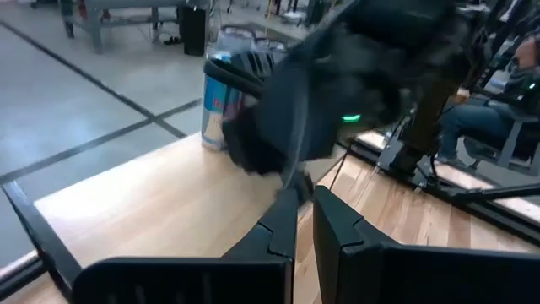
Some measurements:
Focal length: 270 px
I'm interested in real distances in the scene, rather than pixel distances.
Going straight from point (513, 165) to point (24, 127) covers 3.175m.
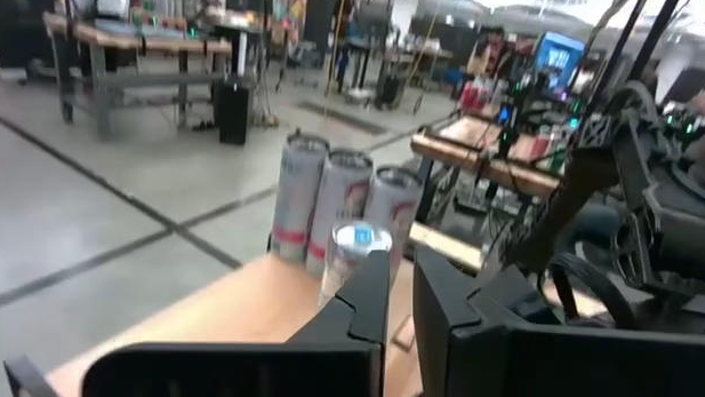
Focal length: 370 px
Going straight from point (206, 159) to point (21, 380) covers 3.021m.
